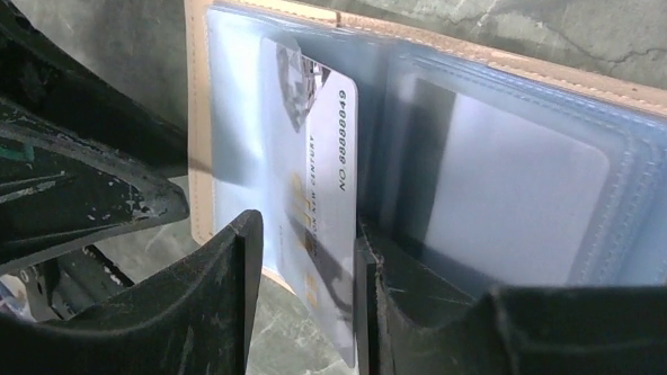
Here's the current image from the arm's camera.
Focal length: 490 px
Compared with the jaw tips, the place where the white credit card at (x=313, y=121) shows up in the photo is higher.
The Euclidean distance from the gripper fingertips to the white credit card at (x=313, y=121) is 4 cm.
